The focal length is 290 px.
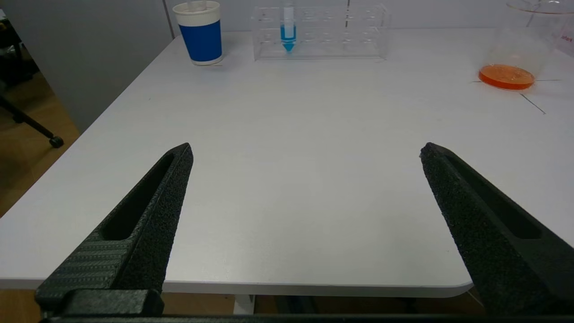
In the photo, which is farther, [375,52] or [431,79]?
[375,52]

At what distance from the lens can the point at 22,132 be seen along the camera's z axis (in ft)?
5.651

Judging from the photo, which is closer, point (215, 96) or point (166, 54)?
point (215, 96)

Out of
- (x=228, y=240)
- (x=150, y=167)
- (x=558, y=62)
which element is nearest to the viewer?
(x=228, y=240)

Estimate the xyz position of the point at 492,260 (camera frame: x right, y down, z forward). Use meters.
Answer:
(0.056, 0.028, 0.078)

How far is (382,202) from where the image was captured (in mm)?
272

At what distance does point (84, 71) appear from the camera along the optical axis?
2.648 feet

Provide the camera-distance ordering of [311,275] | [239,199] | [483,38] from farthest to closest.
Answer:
[483,38] → [239,199] → [311,275]

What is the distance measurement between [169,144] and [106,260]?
11.98 inches

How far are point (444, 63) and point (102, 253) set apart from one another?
58.7cm

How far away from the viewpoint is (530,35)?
38.3 centimetres

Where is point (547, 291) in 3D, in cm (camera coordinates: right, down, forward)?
(5.6, 2.8, 6.1)

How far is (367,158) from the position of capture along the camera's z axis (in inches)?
12.58

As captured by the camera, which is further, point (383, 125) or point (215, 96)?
point (215, 96)

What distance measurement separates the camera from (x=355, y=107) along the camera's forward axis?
0.403 meters

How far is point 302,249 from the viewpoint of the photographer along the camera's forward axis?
23.7cm

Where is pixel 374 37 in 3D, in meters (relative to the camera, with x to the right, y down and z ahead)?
(0.176, -0.237, 0.563)

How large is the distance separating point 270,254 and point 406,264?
10.7 cm

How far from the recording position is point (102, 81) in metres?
0.826

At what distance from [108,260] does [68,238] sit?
244 millimetres

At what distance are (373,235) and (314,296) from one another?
2.76 inches

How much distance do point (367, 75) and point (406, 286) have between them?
0.360 meters

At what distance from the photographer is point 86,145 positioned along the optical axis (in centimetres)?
35.8
